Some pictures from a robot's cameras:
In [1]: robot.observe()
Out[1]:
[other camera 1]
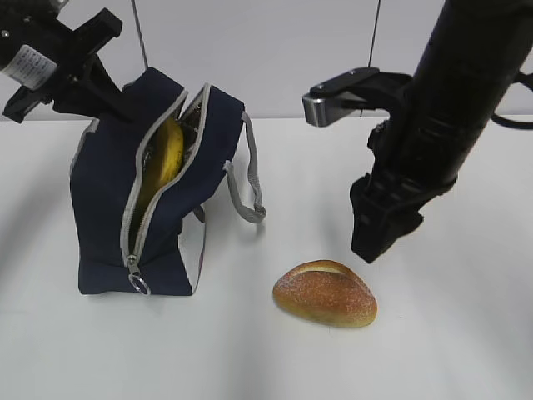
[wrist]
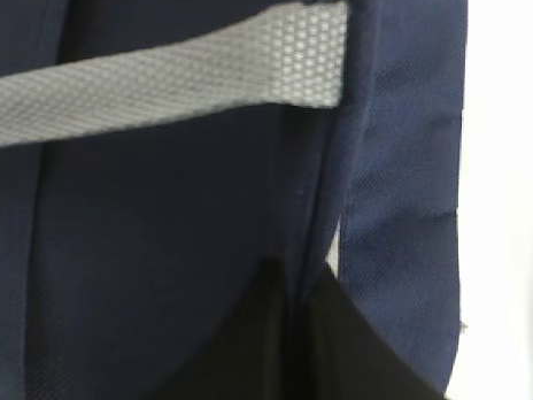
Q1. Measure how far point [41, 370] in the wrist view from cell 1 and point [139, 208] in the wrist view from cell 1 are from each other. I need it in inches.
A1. Looks like 1.9 inches.

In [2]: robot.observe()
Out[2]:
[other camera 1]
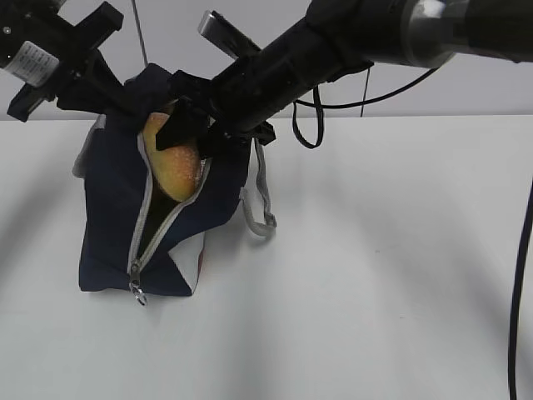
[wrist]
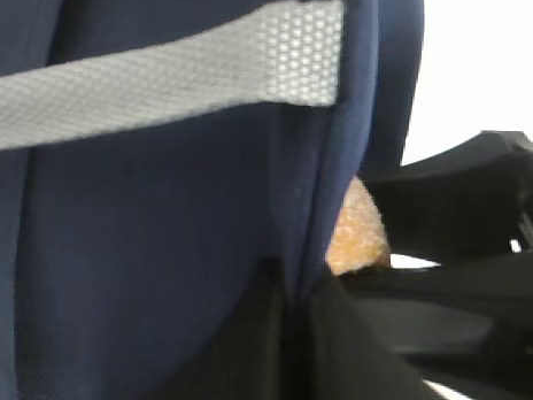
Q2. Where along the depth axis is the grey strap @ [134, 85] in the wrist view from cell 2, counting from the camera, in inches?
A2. I'd say 4.3 inches.

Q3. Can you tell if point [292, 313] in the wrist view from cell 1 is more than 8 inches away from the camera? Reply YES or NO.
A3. NO.

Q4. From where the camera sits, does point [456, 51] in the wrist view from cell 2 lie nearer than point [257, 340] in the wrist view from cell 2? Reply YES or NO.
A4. NO.

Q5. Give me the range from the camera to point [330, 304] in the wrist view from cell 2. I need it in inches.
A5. I'd estimate 3.8 inches.

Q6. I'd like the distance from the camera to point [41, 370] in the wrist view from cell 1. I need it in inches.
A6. Around 5.9 inches.

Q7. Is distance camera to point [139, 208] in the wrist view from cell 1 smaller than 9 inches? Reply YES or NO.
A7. YES.

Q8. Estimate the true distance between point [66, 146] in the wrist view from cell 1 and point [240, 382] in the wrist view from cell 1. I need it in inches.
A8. Just about 3.5 inches.

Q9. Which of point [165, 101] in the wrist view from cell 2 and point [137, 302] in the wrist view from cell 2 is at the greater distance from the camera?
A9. That's point [137, 302] in the wrist view from cell 2.

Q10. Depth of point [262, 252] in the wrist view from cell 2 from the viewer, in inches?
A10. 4.9 inches from the camera.

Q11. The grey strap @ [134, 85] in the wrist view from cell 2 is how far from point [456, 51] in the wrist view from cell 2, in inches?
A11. They're about 16.3 inches apart.

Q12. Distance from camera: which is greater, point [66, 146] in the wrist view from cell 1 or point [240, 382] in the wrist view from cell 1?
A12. Point [66, 146] in the wrist view from cell 1 is further.

